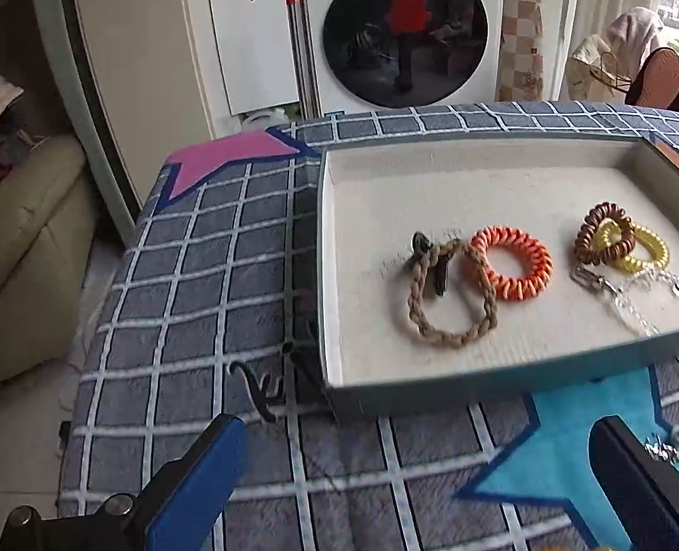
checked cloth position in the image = <348, 544>
